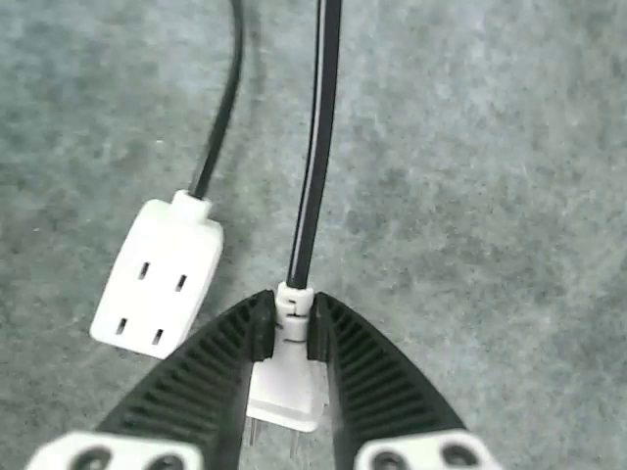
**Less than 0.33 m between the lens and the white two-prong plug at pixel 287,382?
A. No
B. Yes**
B. Yes

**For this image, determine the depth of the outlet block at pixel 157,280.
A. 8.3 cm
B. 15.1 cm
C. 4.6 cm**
B. 15.1 cm

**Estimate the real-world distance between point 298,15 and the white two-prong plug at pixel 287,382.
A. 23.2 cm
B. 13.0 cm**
B. 13.0 cm

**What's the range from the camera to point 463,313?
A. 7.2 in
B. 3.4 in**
A. 7.2 in

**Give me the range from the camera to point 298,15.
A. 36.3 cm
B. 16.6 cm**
B. 16.6 cm

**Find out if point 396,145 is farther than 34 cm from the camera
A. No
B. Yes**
A. No

